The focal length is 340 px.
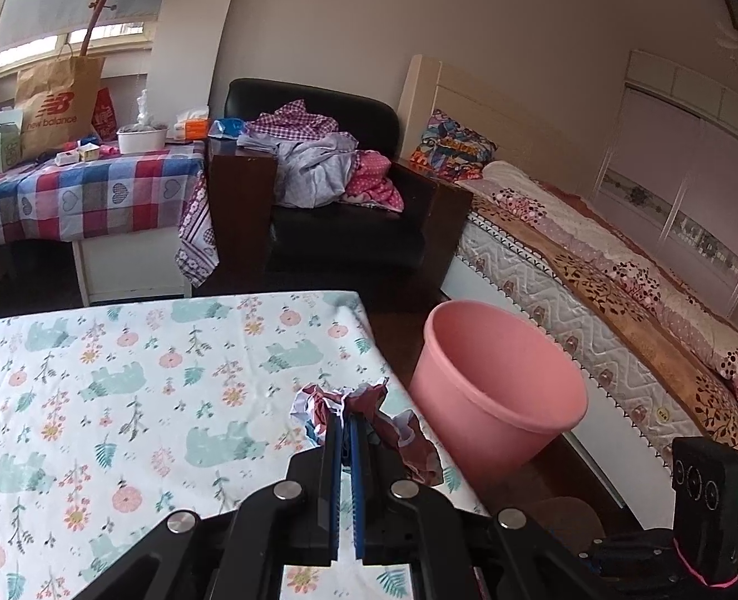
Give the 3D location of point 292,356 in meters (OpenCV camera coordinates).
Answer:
(-0.077, 0.057, 0.339)

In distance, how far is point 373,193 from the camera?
125.6 cm

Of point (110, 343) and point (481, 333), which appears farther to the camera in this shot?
point (481, 333)

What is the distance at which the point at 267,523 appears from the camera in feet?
0.20

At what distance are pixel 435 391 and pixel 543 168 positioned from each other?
2.45 m

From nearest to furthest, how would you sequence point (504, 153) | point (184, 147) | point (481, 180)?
1. point (184, 147)
2. point (481, 180)
3. point (504, 153)

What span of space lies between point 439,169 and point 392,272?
0.69 meters

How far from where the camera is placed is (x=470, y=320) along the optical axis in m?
0.47

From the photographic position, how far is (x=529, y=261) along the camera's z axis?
1063 mm

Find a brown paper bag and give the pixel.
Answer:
(55, 108)

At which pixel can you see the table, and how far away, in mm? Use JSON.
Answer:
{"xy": [72, 406], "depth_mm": 201}

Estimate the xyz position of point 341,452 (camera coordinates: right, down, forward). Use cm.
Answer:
(-0.8, 4.7, 9.9)

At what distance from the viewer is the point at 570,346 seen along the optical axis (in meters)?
0.93

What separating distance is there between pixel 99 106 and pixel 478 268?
5.646 feet

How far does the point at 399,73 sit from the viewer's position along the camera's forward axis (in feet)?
4.95

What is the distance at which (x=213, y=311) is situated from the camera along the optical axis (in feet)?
1.14

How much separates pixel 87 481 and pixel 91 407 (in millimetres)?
73

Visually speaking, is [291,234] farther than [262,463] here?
Yes

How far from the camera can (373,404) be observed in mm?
130
